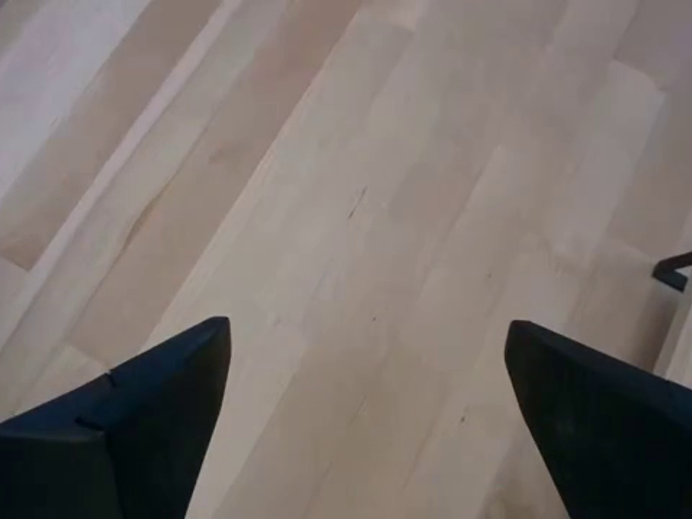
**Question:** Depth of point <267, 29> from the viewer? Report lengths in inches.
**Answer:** 13.9 in.

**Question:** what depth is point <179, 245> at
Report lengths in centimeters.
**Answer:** 31.5 cm.

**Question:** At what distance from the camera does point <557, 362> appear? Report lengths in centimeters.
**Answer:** 8.6 cm.

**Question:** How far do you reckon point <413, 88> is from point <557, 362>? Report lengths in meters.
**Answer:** 0.301 m.

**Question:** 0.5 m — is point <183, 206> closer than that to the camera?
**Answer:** Yes.

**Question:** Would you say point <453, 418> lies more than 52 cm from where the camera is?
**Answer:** No.

